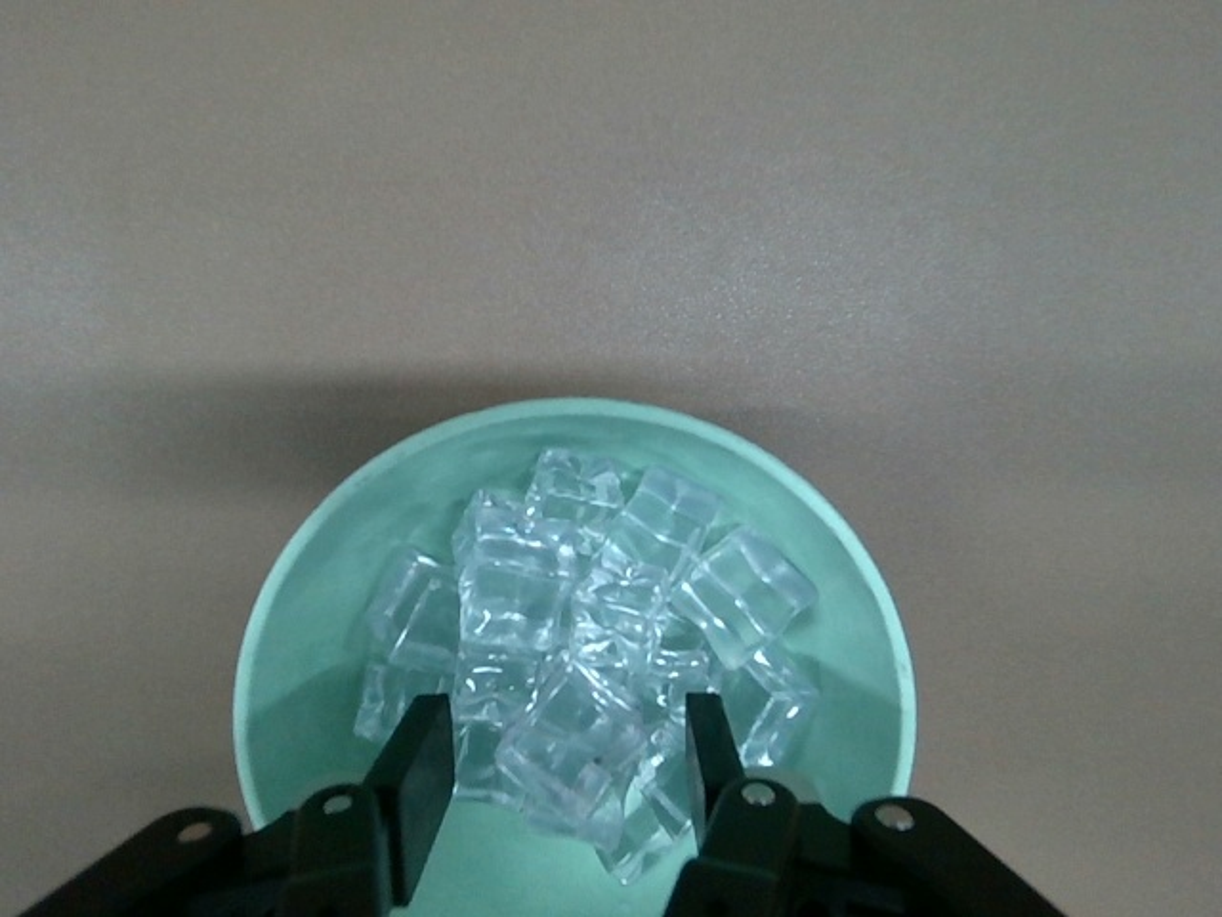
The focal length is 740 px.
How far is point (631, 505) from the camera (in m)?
0.168
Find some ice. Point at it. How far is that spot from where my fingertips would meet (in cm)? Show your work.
Where the fingertips would meet: pixel (566, 730), depth ≈ 16.4 cm
Ice: pixel (739, 593), depth ≈ 17.0 cm
Ahead = object depth − fingertip depth = 17.0 − 16.4 = 0.6 cm
Right of the fingertips ≈ 3.9 cm
Down from the fingertips ≈ -3.0 cm
Total distance = √(ahead² + right² + down²) = √(0.6² + 3.9² + (-3.0)²) = 5.0 cm
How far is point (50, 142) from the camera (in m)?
0.178
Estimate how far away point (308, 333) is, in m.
0.185
